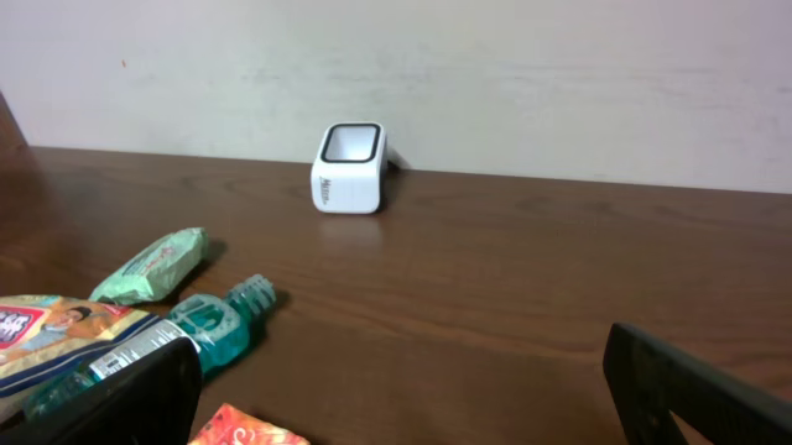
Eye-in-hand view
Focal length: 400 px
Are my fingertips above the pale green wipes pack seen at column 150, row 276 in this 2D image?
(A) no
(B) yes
(A) no
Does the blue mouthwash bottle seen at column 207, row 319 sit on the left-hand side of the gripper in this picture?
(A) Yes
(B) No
(A) Yes
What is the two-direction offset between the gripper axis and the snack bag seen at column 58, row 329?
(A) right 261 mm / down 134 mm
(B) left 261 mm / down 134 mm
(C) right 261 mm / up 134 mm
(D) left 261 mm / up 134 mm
(B) left 261 mm / down 134 mm
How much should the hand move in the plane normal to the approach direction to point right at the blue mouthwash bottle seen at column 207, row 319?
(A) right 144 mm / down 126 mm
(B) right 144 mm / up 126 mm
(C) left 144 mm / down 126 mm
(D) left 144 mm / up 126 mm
(C) left 144 mm / down 126 mm
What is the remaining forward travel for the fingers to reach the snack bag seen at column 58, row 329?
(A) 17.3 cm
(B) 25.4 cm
(A) 17.3 cm
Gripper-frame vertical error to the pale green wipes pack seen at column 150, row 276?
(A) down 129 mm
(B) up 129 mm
(A) down 129 mm
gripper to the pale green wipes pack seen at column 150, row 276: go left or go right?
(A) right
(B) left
(B) left
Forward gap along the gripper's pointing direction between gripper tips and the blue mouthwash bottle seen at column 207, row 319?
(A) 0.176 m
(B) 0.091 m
(A) 0.176 m
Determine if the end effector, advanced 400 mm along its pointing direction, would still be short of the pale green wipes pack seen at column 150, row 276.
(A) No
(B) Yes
(A) No
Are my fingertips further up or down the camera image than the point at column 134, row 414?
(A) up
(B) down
(A) up
